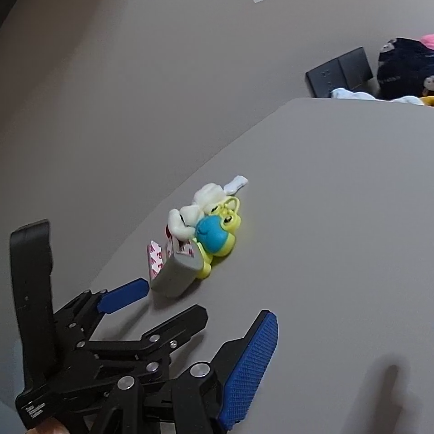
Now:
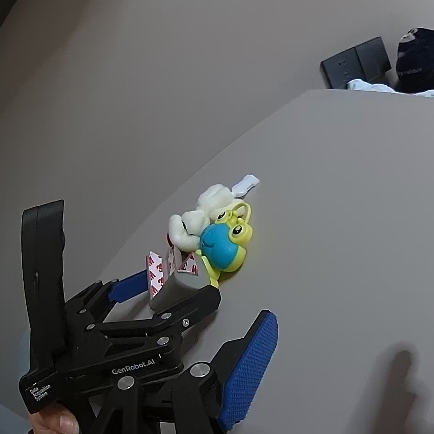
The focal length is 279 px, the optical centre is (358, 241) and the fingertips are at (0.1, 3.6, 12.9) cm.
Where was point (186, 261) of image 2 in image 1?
[183, 247]
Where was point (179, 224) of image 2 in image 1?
[177, 217]
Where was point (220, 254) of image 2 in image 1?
[212, 240]
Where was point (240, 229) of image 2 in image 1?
[230, 218]
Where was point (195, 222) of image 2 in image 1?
[191, 215]
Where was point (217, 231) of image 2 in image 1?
[210, 221]
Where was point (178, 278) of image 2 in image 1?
[176, 258]
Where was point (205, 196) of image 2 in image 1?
[200, 193]
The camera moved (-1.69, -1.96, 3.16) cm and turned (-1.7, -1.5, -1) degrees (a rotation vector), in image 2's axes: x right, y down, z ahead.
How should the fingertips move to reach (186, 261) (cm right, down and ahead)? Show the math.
In image 1: (183, 247)
Lens distortion: too large to triangulate
Estimated depth ≈ 18.4 cm
Right of the camera ≈ -13.1 cm
Down from the camera ≈ 1.5 cm
From the fingertips = (right, down, depth) - fingertips = (-13.1, 1.5, 18.4) - (0.1, 3.6, 12.9) = (-13.2, -2.1, 5.5) cm
Between the fingers? no
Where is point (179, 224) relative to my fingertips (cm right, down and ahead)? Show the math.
In image 1: (177, 217)
Lens distortion: too large to triangulate
Estimated depth ≈ 21.1 cm
Right of the camera ≈ -15.9 cm
Down from the camera ≈ -1.5 cm
From the fingertips = (right, down, depth) - fingertips = (-15.9, -1.5, 21.1) - (0.1, 3.6, 12.9) = (-16.0, -5.1, 8.2) cm
Between the fingers? no
